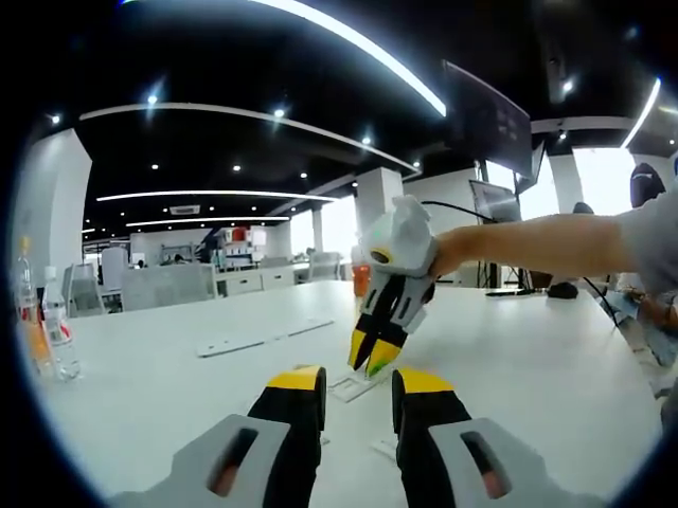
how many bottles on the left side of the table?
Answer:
Two bottles.
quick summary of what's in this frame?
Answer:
A wide-angle view over a white table in an open office, with a person's arm holding a grey and black gripper with yellow tips near a small flat pale item.
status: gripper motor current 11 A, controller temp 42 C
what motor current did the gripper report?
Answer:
The gripper motor current was 11 A.
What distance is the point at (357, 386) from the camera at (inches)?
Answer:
9
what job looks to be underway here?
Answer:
Someone seems to be using a hand-held gripper to pick up or place a small item on the table.
